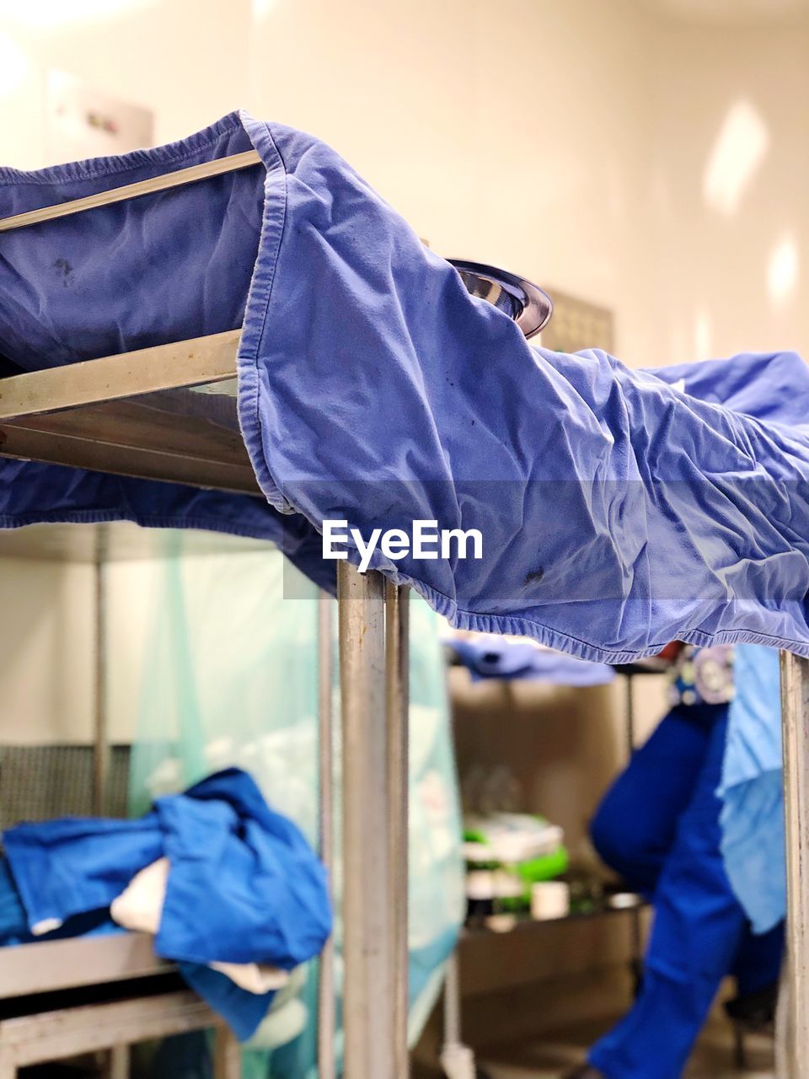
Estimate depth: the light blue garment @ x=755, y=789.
297.1 cm or so.
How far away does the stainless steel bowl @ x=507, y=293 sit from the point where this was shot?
208.8 cm or so.
